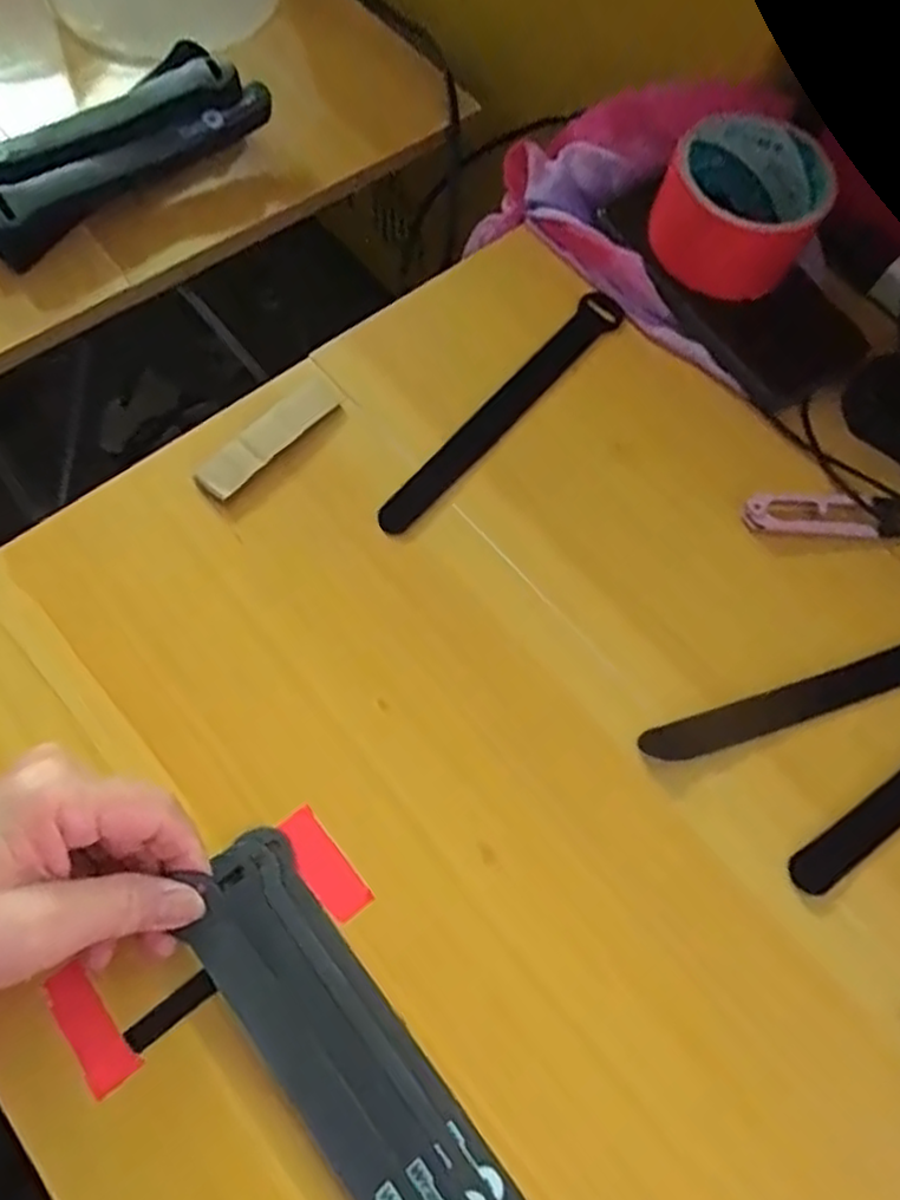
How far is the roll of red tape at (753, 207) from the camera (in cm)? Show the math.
Opposite edges: (789, 122), (682, 285)
Real size ≈ 10.7 cm
Size in pixels = √((789 − 682)² + (285 − 122)²) = 195 px
Focal length ≈ 780 px
Distance from the camera = focal length × real size / size in pixels = 780 × 10.7 / 195 = 42.8 cm
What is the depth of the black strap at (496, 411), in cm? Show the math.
Opposite edges: (379, 526), (612, 301)
Real size ≈ 17.6 cm
Size in pixels = √((612 − 379)² + (526 − 301)²) = 324 px
Distance from the camera = focal length × real size / size in pixels = 780 × 17.6 / 324 = 42.4 cm
